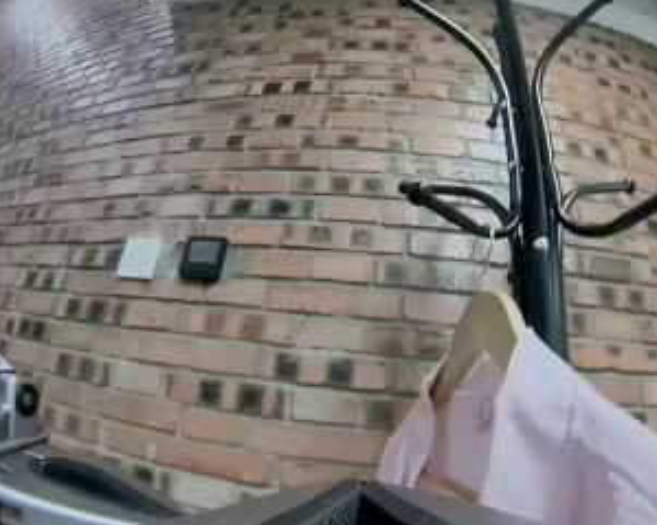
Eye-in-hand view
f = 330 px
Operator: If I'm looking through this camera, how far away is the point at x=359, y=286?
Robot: Roughly 602 mm.
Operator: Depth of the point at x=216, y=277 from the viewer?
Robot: Depth: 650 mm.
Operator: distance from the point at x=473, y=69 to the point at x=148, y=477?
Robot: It comes to 1231 mm.
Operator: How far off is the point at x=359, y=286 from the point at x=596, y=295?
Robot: Roughly 475 mm.
